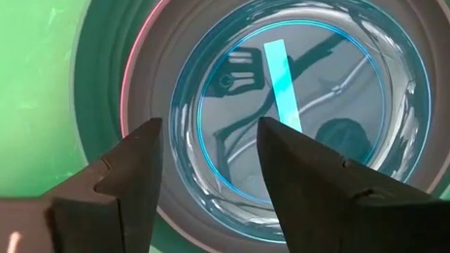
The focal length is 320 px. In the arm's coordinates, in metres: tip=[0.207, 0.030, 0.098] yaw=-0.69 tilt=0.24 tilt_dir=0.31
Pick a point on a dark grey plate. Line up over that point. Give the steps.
Dark grey plate: pixel (156, 97)
Spot straight below the gripper: (181, 97)
Error right in the picture ≈ -0.014 m
Error up in the picture ≈ 0.000 m
Picture right, in the arm's axes = (cos(yaw), sin(yaw)) = (cos(-0.69), sin(-0.69)) = (0.771, -0.637)
Picture up, in the arm's axes = (-sin(yaw), cos(yaw)) = (0.637, 0.771)
Move = error right * picture right + error up * picture up = -0.014 * (0.771, -0.637) + 0.000 * (0.637, 0.771) = (-0.011, 0.009) m
Target = tip + move = (0.207, 0.030) + (-0.011, 0.009) = (0.196, 0.039) m
Distance to move = sqrt((-0.011)^2 + 0.009^2) = 0.014 m
Lined up before moving (within 0.02 m)? 0.014 < 0.02, so yes
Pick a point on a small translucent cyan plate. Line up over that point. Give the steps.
Small translucent cyan plate: pixel (293, 106)
Spot straight below the gripper: (181, 97)
Error right in the picture ≈ 0.065 m
Error up in the picture ≈ -0.006 m
Picture right, in the arm's axes = (cos(yaw), sin(yaw)) = (cos(-0.69), sin(-0.69)) = (0.771, -0.637)
Picture up, in the arm's axes = (-sin(yaw), cos(yaw)) = (0.637, 0.771)
Move = error right * picture right + error up * picture up = 0.065 * (0.771, -0.637) + (-0.006) * (0.637, 0.771) = (0.046, -0.046) m
Target = tip + move = (0.207, 0.030) + (0.046, -0.046) = (0.253, -0.016) m
Distance to move = sqrt(0.046^2 + (-0.046)^2) = 0.065 m
Lined up before moving (within 0.02 m)? 0.065 >= 0.02, so no
